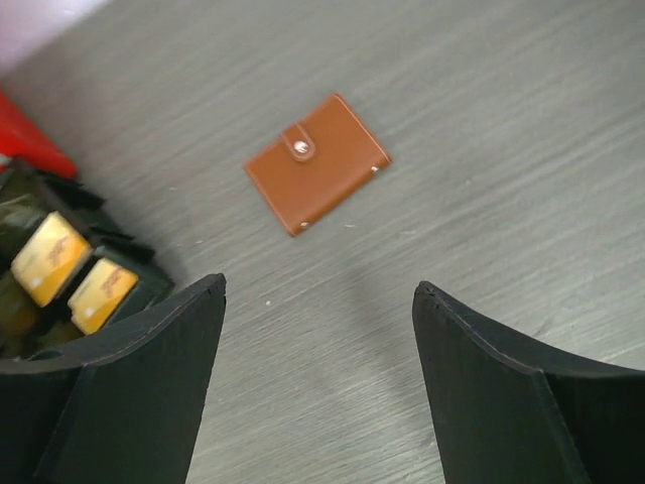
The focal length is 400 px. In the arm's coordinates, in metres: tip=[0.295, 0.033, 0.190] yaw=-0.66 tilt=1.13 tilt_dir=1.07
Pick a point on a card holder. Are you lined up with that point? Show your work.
Card holder: at (326, 155)
Where the gripper would land, going straight down: (389, 313)
Offset right in the image ≈ -0.044 m
Offset up in the image ≈ 0.127 m
Image right, in the arm's axes = (cos(yaw), sin(yaw)) = (cos(-0.66), sin(-0.66)) = (0.790, -0.613)
Image up, in the arm's axes = (-sin(yaw), cos(yaw)) = (0.613, 0.790)
Move = offset right × image right + offset up × image up = -0.044 × (0.790, -0.613) + 0.127 × (0.613, 0.790) = (0.043, 0.127) m
New position = tip + move = (0.295, 0.033) + (0.043, 0.127) = (0.338, 0.160) m
Distance to move = √(0.043² + 0.127²) = 0.134 m
Lined up (within 0.02 m)? 0.134 ≥ 0.02, so no
